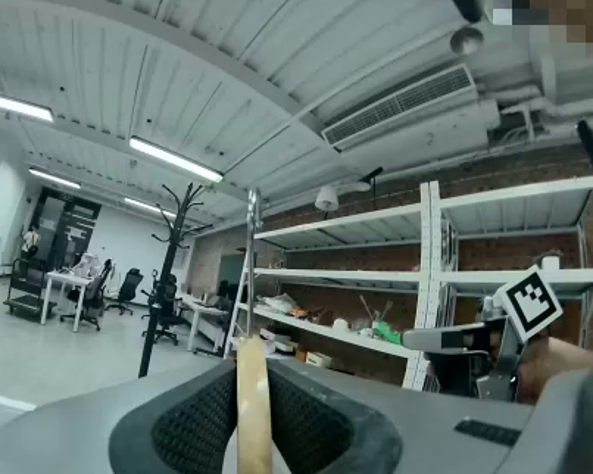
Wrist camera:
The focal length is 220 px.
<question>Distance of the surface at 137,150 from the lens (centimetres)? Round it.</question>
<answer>Approximately 261 centimeters.</answer>
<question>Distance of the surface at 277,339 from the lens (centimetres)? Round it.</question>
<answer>Approximately 230 centimeters.</answer>
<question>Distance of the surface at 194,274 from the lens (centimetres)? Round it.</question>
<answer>Approximately 564 centimeters.</answer>
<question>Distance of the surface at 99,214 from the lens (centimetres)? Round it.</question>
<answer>Approximately 446 centimeters.</answer>
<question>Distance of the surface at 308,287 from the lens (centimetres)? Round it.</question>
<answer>Approximately 267 centimeters.</answer>
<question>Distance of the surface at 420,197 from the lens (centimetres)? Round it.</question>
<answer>Approximately 205 centimeters.</answer>
